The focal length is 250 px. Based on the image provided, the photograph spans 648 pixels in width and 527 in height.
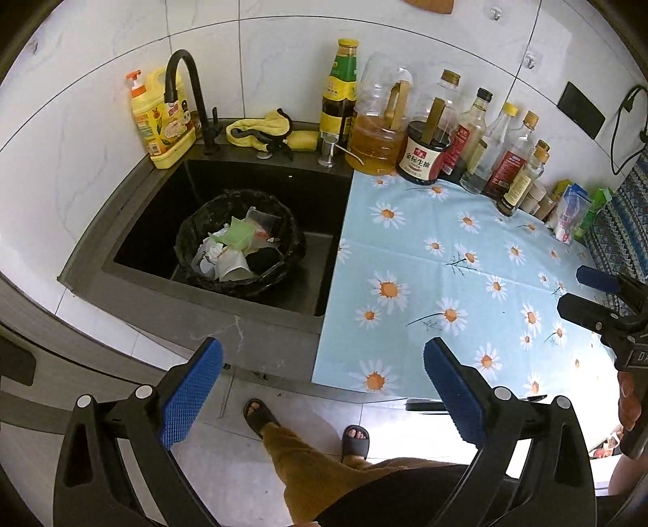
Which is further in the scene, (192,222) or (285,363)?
(192,222)

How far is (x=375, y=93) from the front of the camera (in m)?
0.380

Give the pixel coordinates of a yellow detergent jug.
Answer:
(162,126)

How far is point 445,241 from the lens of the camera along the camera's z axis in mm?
414

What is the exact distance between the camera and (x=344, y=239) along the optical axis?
0.389 meters

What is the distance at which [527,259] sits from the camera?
0.419 meters

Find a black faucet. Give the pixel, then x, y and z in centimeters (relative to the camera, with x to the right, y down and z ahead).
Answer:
(201, 104), at (-25.5, -34.3, 38.4)

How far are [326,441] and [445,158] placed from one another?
3.730ft

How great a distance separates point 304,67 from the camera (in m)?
0.396

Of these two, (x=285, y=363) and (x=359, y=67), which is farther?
(x=359, y=67)

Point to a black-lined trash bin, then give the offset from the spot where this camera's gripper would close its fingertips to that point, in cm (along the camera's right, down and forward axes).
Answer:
(284, 260), offset (-7.1, -5.4, 29.8)

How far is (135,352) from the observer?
52.1 centimetres

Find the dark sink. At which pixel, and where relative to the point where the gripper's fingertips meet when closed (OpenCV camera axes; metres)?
(162, 211), offset (-0.357, -0.166, 0.324)

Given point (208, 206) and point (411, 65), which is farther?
point (208, 206)

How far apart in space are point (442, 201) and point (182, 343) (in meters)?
0.537

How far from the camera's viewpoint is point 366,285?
35.3 cm

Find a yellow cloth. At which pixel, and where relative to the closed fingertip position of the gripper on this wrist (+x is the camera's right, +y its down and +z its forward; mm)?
(260, 125), offset (-144, -359, 348)

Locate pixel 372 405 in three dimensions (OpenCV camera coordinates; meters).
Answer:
(0.221, 0.627, 1.029)

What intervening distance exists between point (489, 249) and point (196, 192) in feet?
2.268

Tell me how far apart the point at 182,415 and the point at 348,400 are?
44.25 inches

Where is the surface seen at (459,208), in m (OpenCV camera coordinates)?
(0.287, -0.133, 0.467)

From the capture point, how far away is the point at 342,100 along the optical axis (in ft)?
1.305

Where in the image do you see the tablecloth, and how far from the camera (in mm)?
(446, 276), 374 mm
